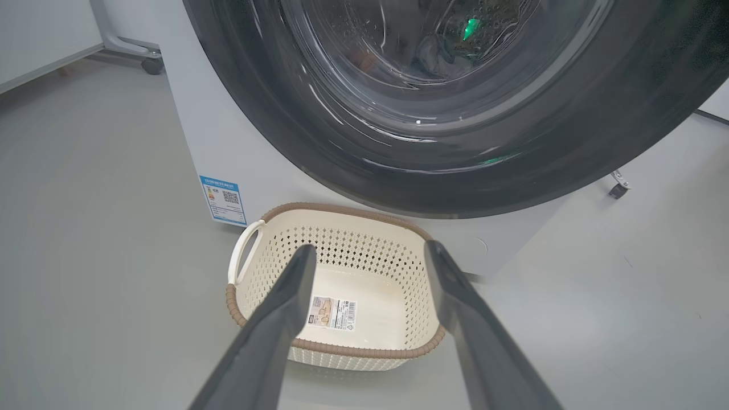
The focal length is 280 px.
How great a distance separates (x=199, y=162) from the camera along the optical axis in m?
0.43

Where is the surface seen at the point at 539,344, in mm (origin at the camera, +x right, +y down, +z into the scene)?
(306, 254, 496)

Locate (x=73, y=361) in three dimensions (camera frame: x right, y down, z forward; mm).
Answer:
(-385, 209, 347)

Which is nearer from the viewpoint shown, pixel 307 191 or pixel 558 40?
pixel 558 40

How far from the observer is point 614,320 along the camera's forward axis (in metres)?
0.57

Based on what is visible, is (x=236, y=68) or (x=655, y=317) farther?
(x=655, y=317)

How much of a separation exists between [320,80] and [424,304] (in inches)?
13.25

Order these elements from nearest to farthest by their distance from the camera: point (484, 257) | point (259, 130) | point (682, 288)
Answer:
1. point (259, 130)
2. point (484, 257)
3. point (682, 288)

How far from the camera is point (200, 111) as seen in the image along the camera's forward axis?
368 mm

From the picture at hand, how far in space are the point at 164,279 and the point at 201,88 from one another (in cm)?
31.4

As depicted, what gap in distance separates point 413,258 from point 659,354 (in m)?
0.55

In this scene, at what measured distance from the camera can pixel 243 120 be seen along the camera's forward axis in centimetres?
36.9

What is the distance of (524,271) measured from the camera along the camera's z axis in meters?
0.61

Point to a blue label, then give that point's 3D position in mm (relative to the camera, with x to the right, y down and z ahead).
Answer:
(222, 199), at (-248, -3, 484)

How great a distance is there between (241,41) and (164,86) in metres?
0.75

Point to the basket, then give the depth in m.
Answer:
(342, 211), 0.452 m

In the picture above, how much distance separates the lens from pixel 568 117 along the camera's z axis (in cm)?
28.5

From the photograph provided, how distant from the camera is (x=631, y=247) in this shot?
75.9 cm

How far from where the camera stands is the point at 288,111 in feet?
1.10

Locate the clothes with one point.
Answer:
(433, 51)

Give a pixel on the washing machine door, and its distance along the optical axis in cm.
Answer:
[319, 142], 35.6 cm
